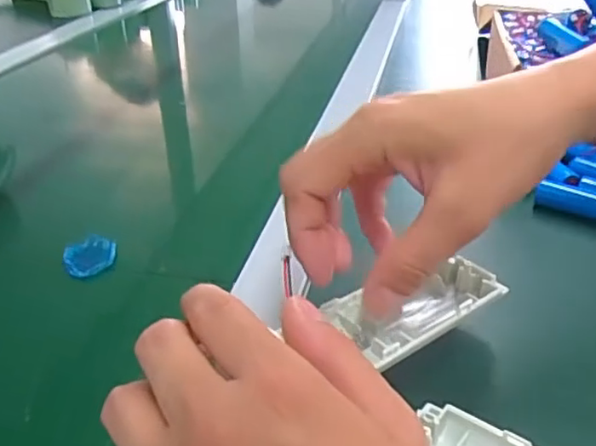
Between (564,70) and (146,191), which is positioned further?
(146,191)

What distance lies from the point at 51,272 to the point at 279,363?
1.35 metres

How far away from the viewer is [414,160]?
247 millimetres

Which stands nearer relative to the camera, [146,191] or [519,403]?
[519,403]

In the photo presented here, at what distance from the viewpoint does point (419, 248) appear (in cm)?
24.2

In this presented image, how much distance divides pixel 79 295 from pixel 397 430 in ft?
4.61

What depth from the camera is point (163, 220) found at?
167.9 centimetres

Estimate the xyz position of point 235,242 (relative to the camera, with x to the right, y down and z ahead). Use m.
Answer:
(-0.205, 0.063, 1.981)

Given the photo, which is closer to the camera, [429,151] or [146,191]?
[429,151]

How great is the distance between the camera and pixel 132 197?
1646 mm

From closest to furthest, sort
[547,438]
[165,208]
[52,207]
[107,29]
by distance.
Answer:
[547,438] < [107,29] < [52,207] < [165,208]

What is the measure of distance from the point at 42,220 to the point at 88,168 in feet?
0.66

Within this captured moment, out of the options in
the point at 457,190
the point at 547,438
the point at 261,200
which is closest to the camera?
the point at 457,190

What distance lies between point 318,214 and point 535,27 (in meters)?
0.38

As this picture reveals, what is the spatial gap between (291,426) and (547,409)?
0.27 metres

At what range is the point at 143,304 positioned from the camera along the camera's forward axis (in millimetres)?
1602

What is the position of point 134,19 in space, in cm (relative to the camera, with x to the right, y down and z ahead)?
(-29.3, -36.7, 108.5)

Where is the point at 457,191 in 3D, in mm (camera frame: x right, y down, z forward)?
(63, -12, 239)

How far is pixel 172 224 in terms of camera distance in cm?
169.4

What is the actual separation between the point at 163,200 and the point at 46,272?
39.3 cm

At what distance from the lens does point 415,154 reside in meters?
0.24

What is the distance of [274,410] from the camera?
17.2 centimetres

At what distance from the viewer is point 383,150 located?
0.809 feet
